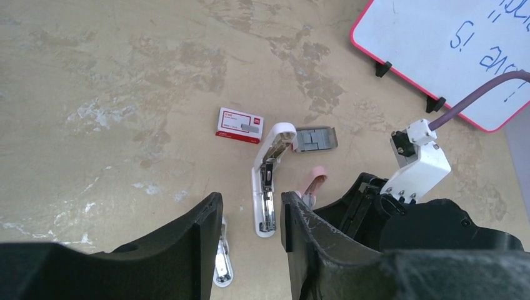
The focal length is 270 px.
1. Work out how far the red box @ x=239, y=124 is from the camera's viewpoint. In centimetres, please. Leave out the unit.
40
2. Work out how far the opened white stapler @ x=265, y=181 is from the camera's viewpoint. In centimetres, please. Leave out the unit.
38
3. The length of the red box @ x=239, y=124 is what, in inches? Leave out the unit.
3
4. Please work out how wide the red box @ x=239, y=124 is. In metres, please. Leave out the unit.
0.04
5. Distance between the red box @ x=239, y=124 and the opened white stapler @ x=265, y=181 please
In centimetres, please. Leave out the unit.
9
